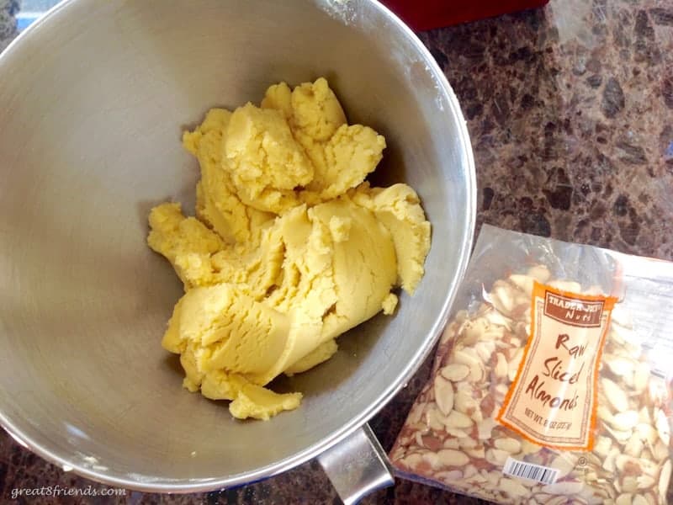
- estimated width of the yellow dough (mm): 147
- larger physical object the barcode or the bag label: bag label
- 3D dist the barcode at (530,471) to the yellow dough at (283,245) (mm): 187
